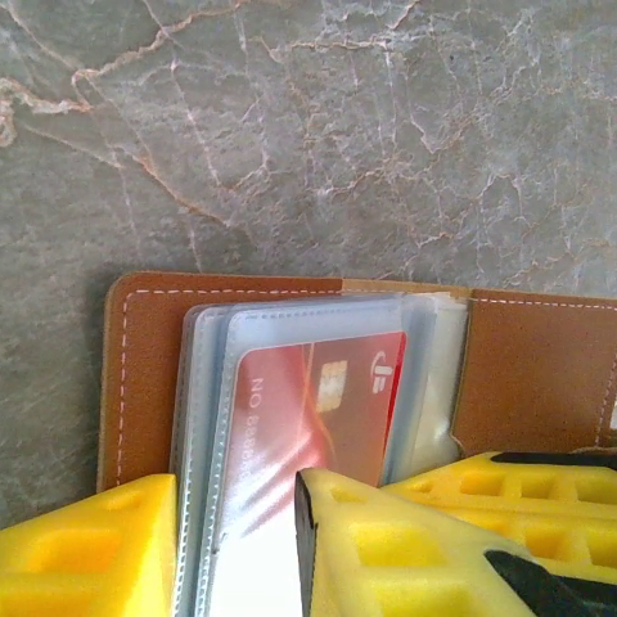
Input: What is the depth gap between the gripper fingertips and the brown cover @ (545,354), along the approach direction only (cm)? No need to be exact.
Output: Approximately 6 cm.
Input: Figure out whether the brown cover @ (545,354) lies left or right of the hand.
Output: right
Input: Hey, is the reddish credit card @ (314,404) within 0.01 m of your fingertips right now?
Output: no
